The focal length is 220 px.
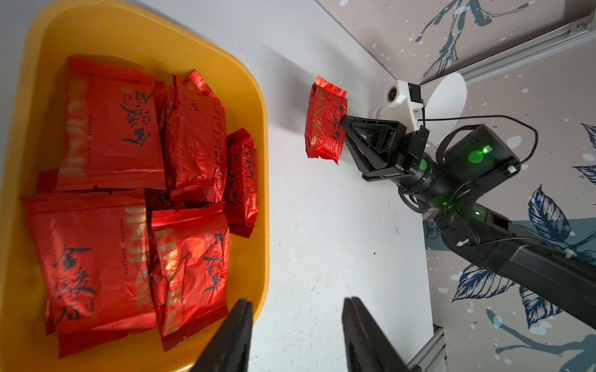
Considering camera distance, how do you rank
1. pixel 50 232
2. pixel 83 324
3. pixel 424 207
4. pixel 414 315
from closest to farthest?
1. pixel 50 232
2. pixel 83 324
3. pixel 424 207
4. pixel 414 315

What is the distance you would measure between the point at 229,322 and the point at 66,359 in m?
0.16

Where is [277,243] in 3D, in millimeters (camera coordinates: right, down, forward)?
(-28, 72, 308)

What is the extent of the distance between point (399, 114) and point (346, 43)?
25.6 centimetres

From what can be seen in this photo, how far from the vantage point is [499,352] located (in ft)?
2.01

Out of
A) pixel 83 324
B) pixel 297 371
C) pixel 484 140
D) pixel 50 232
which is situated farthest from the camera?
pixel 297 371

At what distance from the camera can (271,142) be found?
1.039 ft

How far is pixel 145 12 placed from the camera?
0.17 m

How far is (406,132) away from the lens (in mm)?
336

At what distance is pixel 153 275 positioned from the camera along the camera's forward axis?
0.16m

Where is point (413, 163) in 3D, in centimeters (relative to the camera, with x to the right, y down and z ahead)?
(14.5, -2.7, 28.1)

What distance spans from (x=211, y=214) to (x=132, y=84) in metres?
0.12

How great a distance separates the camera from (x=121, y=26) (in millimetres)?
165

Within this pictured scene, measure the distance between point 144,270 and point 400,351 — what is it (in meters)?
0.56

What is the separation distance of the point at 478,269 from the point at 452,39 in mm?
624

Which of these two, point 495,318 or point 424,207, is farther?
point 495,318

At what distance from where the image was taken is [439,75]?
30.30 inches

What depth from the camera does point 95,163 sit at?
142 millimetres

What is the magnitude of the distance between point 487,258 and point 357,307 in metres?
0.32

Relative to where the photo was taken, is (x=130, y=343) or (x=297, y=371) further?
(x=297, y=371)

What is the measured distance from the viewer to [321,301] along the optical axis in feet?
1.16

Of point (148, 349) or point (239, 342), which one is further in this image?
point (148, 349)

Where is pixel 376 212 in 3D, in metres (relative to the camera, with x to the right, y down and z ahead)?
(0.176, 0.054, 0.505)
